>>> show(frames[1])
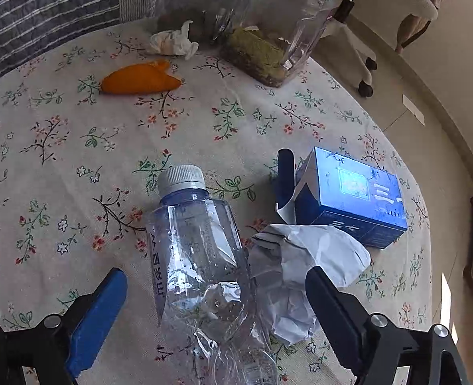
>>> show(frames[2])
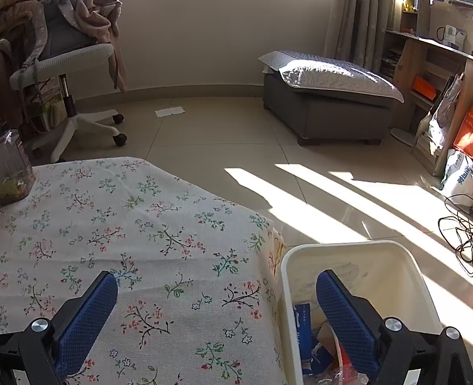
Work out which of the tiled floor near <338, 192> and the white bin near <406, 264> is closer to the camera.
The white bin.

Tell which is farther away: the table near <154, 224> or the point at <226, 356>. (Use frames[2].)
The table near <154, 224>.

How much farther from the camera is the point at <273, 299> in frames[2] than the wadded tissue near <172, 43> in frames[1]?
4.5 centimeters.

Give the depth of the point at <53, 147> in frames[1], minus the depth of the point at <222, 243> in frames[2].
-13.7 centimeters.

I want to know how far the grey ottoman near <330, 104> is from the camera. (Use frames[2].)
98.3 centimeters.

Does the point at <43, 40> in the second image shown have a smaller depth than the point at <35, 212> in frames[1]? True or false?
False.

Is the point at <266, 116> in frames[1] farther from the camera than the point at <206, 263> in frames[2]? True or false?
False.

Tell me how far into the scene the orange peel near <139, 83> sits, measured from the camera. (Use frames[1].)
19.8 centimeters.

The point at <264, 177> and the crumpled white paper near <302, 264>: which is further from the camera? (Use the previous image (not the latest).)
The point at <264, 177>.

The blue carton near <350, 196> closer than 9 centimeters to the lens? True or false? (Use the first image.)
False.

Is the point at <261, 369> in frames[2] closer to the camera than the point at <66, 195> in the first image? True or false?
False.

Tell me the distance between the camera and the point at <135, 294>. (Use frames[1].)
14.5 centimeters.

